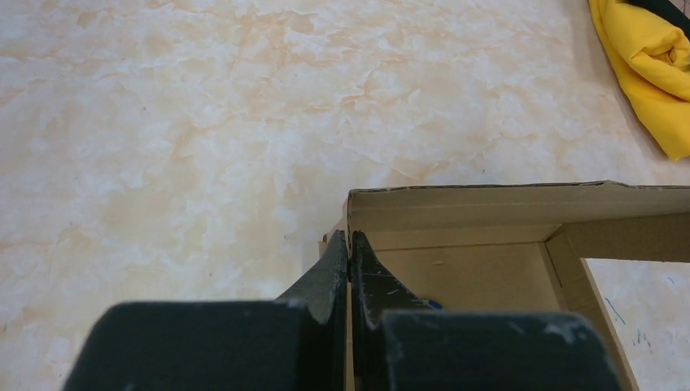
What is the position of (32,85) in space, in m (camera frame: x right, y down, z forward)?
(-0.276, -0.095, 0.302)

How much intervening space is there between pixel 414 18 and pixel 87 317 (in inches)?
15.74

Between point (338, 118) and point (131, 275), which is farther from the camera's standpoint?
point (338, 118)

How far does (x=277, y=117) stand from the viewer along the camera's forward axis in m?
0.32

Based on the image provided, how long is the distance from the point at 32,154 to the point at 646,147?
564 millimetres

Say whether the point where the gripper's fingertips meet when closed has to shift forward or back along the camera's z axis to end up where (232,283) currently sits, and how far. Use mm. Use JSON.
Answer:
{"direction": "forward", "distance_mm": 117}

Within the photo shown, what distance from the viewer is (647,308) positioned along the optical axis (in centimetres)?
29.6

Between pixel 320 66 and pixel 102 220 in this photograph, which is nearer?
pixel 102 220

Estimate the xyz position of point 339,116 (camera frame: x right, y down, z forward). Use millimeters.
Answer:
(-10, -73, 326)

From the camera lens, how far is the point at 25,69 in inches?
12.06

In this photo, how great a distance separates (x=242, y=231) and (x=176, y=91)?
0.15m

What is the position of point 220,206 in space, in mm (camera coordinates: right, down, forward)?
(-106, 9, 285)

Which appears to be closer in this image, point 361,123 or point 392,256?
point 392,256

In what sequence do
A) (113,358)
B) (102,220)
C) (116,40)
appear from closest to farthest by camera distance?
(113,358) → (102,220) → (116,40)

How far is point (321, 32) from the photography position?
357mm

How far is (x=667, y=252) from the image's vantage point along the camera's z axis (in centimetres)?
18.3

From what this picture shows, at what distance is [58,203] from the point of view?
27.1 cm

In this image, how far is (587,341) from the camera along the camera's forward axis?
0.03m

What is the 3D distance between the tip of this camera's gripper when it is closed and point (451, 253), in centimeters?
15.9

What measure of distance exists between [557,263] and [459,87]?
187 mm

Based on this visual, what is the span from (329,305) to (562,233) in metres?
0.26

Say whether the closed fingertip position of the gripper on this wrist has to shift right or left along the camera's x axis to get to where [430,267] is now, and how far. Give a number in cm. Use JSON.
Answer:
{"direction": "right", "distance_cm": 6.3}

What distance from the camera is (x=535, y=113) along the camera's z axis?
353 mm

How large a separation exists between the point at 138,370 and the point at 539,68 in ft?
1.43

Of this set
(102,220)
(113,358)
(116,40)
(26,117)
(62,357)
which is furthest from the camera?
(116,40)

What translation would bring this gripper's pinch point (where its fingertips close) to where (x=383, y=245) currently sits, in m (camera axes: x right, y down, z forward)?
(0.026, 0.019, 0.124)

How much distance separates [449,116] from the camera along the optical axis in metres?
0.34
